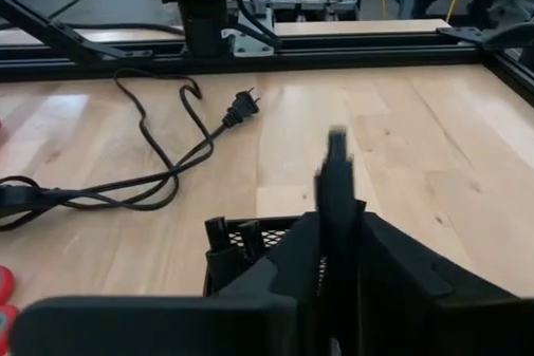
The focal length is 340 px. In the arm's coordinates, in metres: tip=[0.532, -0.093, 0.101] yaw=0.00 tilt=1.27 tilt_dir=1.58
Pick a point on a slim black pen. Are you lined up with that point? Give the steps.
Slim black pen: pixel (335, 171)
Going straight down, the gripper lands at: (337, 226)
Error right in the image: about -0.001 m
Error up in the image: about 0.008 m
Image right, in the arm's axes = (cos(yaw), sin(yaw)) = (cos(0.00), sin(0.00)) = (1.000, 0.000)
Image up, in the arm's axes = (-sin(yaw), cos(yaw)) = (0.000, 1.000)
Move = error right * image right + error up * image up = -0.001 * (1.000, 0.000) + 0.008 * (0.000, 1.000) = (-0.001, 0.008) m
New position = tip + move = (0.532, -0.093) + (-0.001, 0.008) = (0.531, -0.085) m
Distance to move = sqrt((-0.001)^2 + 0.008^2) = 0.008 m
Lined up (within 0.02 m)? 0.008 < 0.02, so yes
